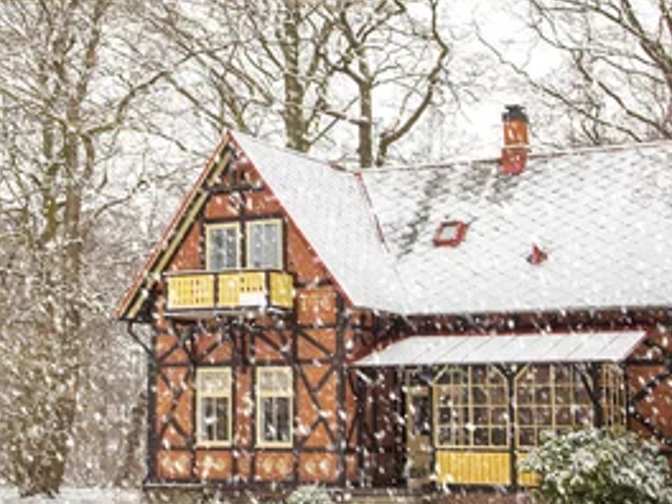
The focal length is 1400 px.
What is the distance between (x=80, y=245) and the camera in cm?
2831

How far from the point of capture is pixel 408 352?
24894 millimetres

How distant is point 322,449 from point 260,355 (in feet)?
6.99

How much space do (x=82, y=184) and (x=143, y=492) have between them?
6.41m

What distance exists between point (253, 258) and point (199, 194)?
5.22 feet

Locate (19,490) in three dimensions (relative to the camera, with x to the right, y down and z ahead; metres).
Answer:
(-6.63, 5.00, 29.18)

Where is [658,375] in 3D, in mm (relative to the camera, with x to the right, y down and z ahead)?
(5224, 2000, 23892)

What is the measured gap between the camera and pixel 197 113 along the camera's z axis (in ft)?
101

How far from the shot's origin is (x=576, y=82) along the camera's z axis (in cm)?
3009

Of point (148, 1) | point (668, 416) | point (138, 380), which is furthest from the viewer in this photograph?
point (138, 380)

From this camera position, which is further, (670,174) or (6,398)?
(670,174)

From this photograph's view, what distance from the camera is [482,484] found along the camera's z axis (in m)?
24.2

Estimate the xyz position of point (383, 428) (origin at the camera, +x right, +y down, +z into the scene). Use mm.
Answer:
(833, 3217, 26077)

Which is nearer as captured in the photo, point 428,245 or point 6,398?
point 6,398

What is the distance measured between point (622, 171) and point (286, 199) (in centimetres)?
639

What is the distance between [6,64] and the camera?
848 centimetres

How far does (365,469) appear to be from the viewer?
2533cm

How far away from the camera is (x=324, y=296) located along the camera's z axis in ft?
83.9

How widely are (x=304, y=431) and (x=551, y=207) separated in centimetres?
631

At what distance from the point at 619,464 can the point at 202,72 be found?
12159 mm

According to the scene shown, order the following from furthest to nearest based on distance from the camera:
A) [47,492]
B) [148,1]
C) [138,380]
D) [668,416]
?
[138,380], [47,492], [668,416], [148,1]

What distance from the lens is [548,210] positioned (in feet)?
88.3
